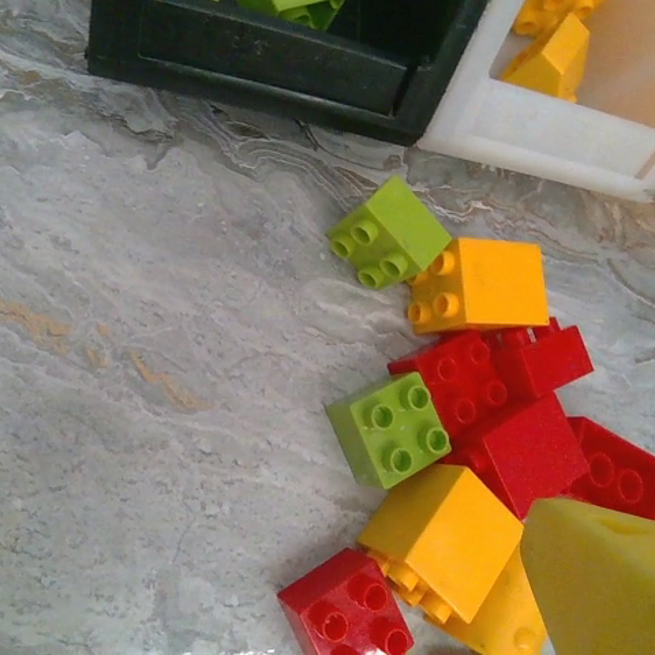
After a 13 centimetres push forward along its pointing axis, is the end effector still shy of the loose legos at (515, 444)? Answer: No.
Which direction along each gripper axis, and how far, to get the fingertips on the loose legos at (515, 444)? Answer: Right 0.091 metres; down 0.045 metres; forward 0.083 metres.
